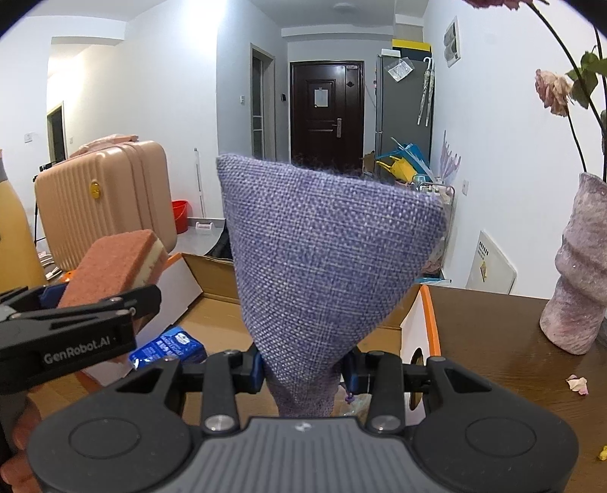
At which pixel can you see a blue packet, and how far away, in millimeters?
(167, 347), 269 millimeters

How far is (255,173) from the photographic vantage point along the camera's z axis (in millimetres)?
82

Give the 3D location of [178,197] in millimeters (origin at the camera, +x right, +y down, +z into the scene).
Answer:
(-1357, -826, 2747)

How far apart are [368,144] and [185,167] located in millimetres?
2853

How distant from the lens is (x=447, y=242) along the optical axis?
175.3cm

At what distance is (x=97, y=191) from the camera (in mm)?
326

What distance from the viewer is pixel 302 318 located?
89 millimetres

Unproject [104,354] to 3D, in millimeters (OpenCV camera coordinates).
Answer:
(-96, 39, 107)

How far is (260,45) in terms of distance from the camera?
2.673 meters

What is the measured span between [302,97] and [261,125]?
1.084 m

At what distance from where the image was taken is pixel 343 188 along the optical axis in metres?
0.072

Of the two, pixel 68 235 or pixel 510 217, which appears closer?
pixel 68 235

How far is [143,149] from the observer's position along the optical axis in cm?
37.3

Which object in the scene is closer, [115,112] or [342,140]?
[115,112]

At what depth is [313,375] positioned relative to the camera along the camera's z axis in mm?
101

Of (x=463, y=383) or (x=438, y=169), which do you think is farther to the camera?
(x=438, y=169)

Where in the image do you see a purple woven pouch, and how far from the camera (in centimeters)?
(326, 261), 7.9 centimeters

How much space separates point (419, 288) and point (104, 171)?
1.473 ft

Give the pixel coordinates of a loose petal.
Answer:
[577, 383]

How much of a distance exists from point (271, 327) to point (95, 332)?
8.6cm
